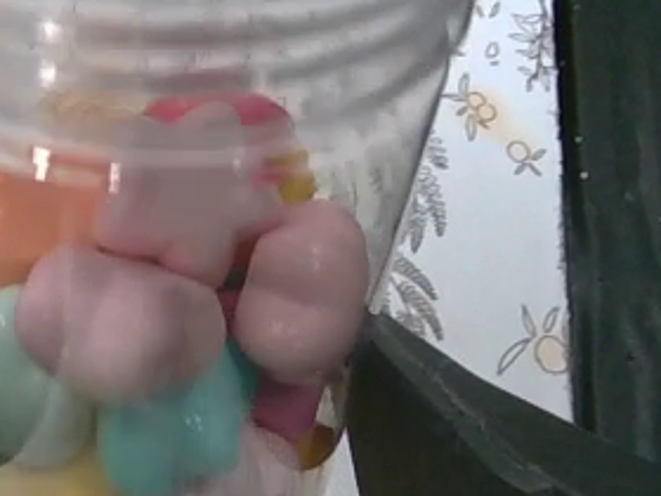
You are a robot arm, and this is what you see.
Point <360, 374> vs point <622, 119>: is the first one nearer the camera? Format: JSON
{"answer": true}
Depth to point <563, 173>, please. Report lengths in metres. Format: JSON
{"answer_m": 0.242}
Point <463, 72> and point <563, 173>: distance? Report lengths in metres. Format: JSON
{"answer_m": 0.035}
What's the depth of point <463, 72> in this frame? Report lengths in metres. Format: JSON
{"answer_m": 0.246}
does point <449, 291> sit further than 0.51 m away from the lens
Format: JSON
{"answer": false}
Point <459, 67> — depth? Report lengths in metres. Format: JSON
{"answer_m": 0.246}
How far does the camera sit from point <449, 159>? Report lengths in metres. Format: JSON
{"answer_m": 0.232}
